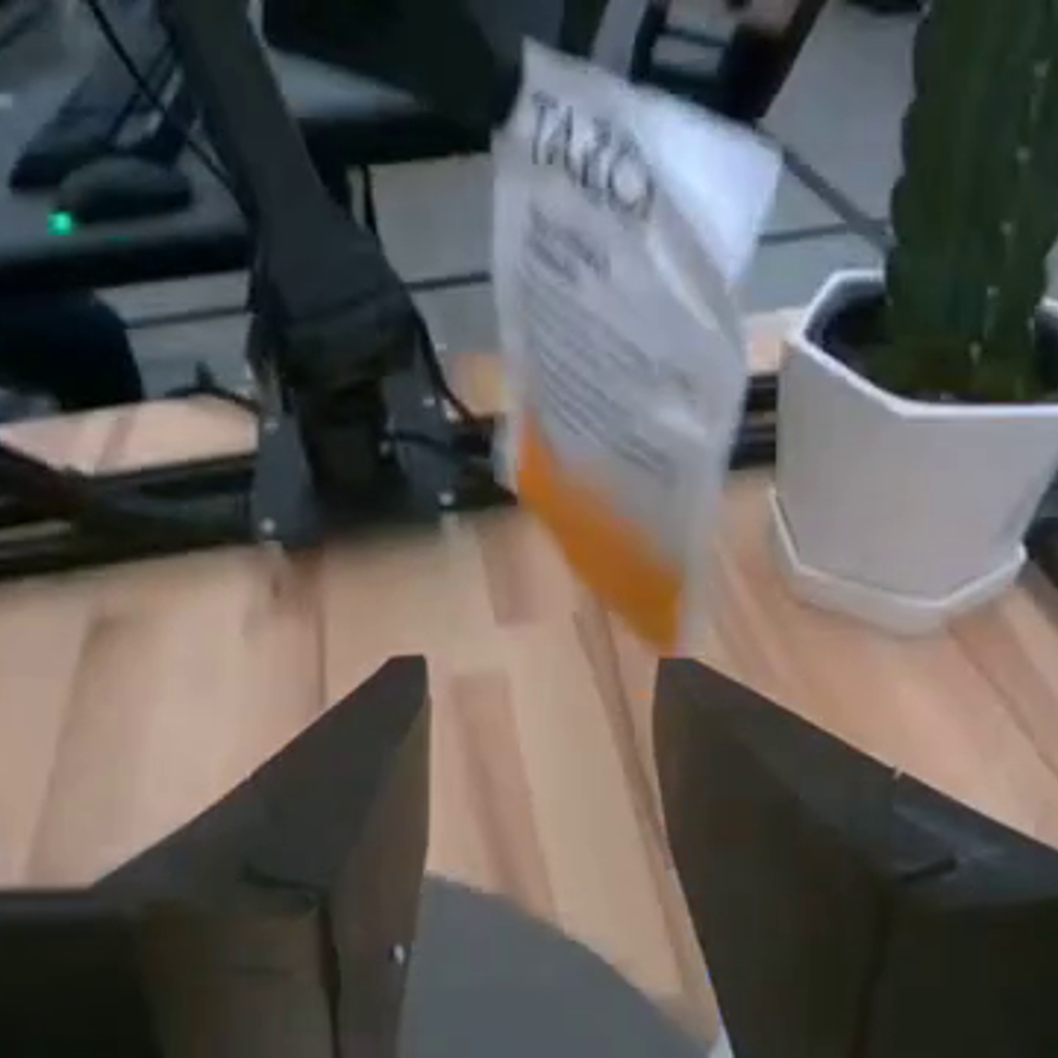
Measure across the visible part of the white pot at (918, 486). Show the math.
Real size ~ 12.3 cm
Opposite edges: (779, 396), (1041, 492)
Size in the image = sqrt((1041 - 779)**2 + (492 - 396)**2) = 279 px
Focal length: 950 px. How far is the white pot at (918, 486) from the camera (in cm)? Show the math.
Depth = focal length * real size / size in the image = 950 * 12.3 / 279 = 41.9 cm
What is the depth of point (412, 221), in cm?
302.9
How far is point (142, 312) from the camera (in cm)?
261.8
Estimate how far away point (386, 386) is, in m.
0.561
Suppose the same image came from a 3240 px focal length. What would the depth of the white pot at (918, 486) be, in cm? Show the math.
Depth = focal length * real size / size in the image = 3240 * 12.3 / 279 = 142.8 cm
